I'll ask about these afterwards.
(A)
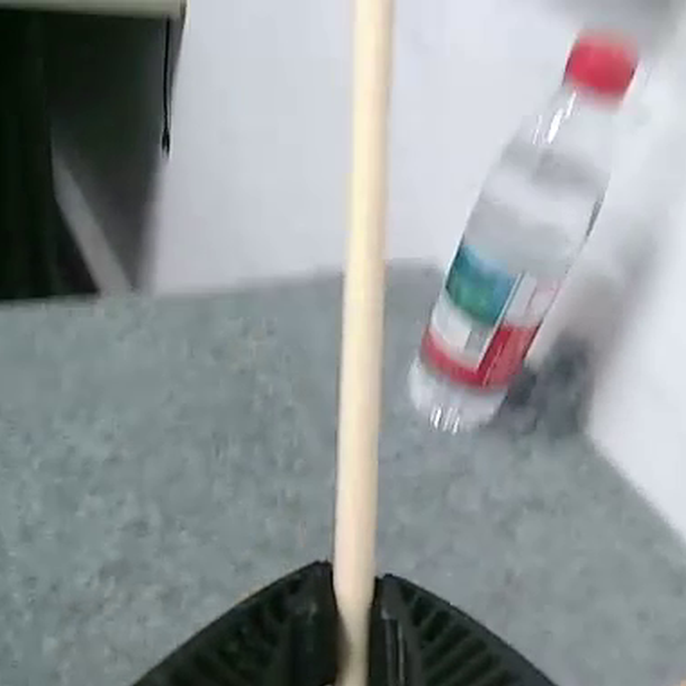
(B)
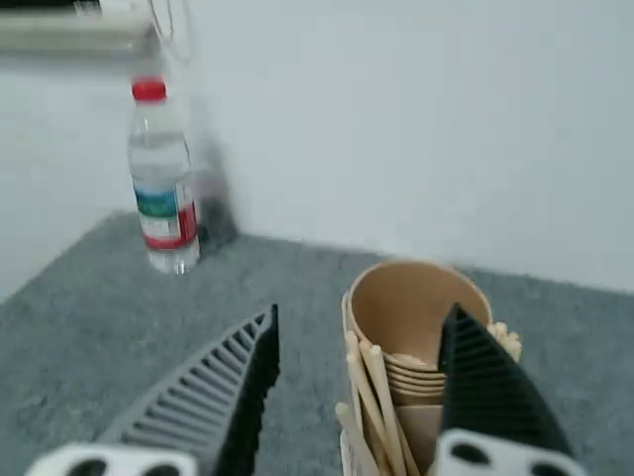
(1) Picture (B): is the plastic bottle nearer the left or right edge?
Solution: left
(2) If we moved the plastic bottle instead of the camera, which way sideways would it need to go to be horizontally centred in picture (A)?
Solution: left
